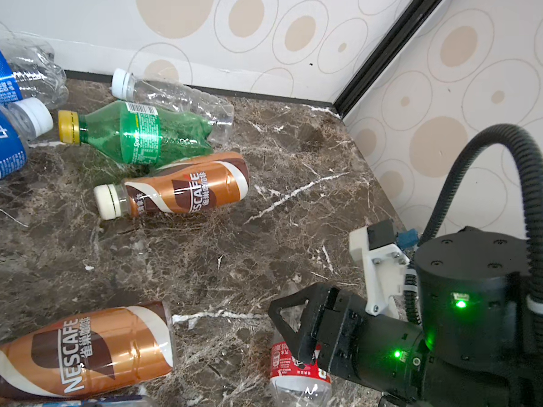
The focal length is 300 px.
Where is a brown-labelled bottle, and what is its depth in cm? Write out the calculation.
Position in the image: (102, 351)
Opposite edges: (25, 335), (43, 399)
Apparent span = √((43 - 25)² + (399 - 335)²) = 66 px
Real span ≈ 4.3 cm
Depth = focal length · real span / apparent span = 300 · 4.3 / 66 = 19.5 cm
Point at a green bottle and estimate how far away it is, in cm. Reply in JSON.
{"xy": [138, 134], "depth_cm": 32.1}
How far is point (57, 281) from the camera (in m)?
0.27
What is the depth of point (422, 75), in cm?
58.4
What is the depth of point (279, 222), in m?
0.44
